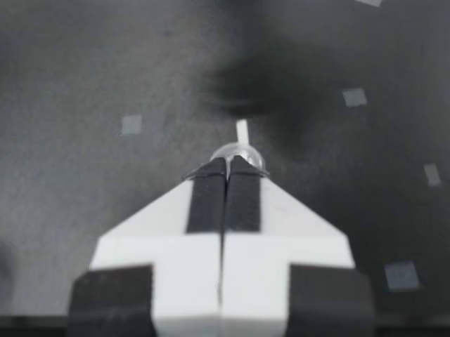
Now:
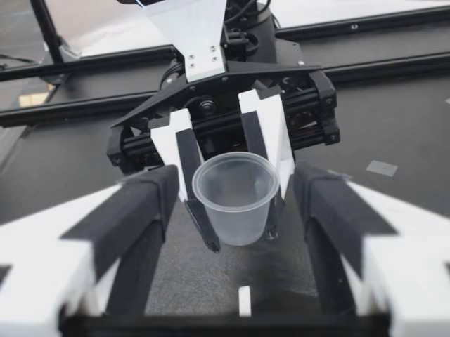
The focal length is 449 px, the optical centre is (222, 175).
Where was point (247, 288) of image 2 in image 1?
[244, 121]
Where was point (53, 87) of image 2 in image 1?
out of view
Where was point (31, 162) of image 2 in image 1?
out of view
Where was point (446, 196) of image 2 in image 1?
[427, 24]
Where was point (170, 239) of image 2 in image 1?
[167, 78]
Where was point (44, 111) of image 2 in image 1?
out of view
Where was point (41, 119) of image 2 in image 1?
out of view
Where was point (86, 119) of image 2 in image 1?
out of view
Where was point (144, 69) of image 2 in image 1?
out of view
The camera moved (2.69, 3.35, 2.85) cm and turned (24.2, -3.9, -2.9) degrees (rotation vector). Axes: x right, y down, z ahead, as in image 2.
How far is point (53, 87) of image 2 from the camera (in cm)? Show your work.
Same point in image 1: out of view, so can't triangulate
Depth ≈ 77.9 cm
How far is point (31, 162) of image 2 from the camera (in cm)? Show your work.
Same point in image 1: out of view, so can't triangulate
Depth ≈ 59.3 cm
